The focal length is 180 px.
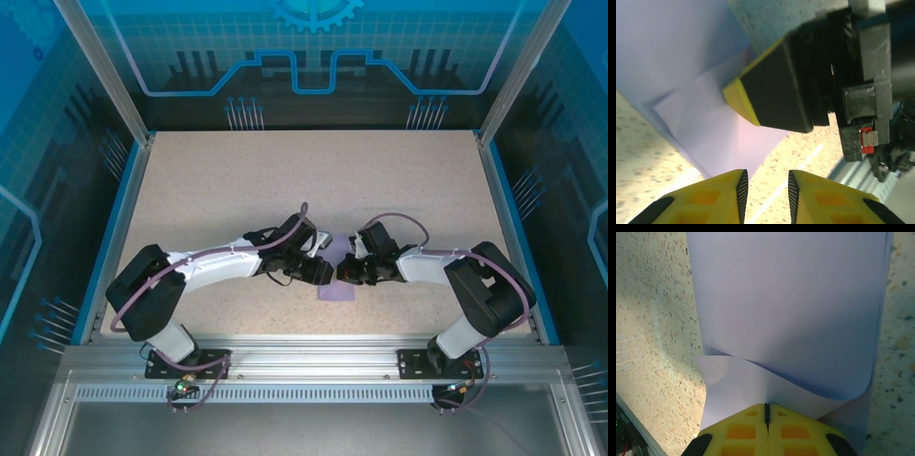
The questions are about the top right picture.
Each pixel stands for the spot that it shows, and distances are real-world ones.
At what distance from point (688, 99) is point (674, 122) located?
0.063ft

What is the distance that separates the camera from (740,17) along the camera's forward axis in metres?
0.149

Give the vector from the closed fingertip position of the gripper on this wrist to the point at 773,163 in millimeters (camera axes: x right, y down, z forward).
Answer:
(7, 17, 88)

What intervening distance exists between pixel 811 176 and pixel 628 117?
11.5cm

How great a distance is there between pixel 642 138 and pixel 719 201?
0.088 meters

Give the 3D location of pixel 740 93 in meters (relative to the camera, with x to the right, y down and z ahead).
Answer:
(-0.015, -0.011, 0.114)

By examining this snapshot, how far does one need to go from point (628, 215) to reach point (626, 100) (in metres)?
0.075

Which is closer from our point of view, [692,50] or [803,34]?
[803,34]

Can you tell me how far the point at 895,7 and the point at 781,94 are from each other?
6.8cm

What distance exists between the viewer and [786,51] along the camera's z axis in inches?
3.71

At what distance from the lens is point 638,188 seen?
0.120 metres

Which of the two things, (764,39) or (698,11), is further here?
(764,39)

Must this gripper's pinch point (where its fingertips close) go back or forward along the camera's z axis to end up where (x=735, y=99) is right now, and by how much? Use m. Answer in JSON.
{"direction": "forward", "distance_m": 0.032}

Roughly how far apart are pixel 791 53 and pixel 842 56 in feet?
0.086

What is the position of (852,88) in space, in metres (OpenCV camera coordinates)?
(0.035, -0.009, 0.072)

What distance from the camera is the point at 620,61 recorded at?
10.9cm

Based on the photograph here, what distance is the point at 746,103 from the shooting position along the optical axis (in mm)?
117

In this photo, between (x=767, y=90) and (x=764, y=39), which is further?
(x=764, y=39)

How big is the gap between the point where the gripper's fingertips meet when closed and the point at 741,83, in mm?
57

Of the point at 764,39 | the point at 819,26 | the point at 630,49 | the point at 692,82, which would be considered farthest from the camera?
the point at 764,39

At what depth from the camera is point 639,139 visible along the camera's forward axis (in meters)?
0.118

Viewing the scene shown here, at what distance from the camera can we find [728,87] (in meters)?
0.126

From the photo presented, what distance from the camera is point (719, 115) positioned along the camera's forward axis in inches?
5.77

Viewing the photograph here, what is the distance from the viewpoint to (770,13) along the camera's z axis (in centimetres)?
16.4

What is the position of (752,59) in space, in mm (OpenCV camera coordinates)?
(-12, -46, 158)

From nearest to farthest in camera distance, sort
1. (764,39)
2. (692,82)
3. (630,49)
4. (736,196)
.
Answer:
(736,196) < (630,49) < (692,82) < (764,39)

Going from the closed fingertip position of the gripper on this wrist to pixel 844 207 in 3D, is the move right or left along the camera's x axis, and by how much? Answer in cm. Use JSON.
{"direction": "right", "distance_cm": 2.4}
